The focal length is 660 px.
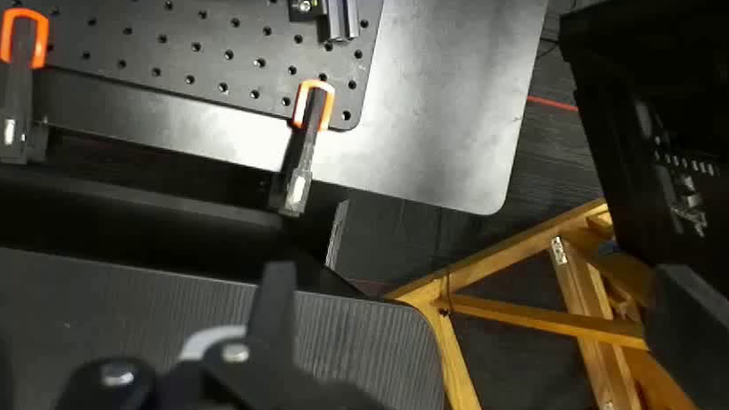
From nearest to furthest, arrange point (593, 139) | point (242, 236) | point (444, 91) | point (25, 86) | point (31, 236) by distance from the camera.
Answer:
point (25, 86) < point (31, 236) < point (444, 91) < point (242, 236) < point (593, 139)

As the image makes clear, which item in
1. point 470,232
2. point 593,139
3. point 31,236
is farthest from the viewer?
point 470,232

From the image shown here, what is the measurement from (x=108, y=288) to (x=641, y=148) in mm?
935

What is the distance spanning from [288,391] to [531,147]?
1640 mm

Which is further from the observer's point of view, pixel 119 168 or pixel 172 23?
pixel 119 168

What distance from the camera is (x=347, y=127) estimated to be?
0.56m

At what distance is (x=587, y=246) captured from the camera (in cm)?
154.4

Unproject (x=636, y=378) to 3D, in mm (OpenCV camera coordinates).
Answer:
(659, 422, 1605)

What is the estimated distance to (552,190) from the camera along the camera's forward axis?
1696 millimetres

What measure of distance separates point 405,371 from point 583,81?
0.89m

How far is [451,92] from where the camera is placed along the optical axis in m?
0.59

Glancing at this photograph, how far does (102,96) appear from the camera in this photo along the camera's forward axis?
51.1 cm

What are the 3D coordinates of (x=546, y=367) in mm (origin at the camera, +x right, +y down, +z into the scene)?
(469, 421, 1701)

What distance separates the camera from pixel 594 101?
4.108 feet

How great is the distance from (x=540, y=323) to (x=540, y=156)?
0.55m

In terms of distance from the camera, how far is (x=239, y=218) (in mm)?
1374

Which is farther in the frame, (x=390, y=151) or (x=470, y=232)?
(x=470, y=232)

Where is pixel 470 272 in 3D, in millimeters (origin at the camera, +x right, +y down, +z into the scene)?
(242, 156, 1507)

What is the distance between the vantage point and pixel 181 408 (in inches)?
4.29

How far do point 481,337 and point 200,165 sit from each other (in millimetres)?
805

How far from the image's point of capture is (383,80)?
57.3cm

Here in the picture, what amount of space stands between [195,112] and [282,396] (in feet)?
1.53

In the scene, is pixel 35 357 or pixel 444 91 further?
pixel 444 91
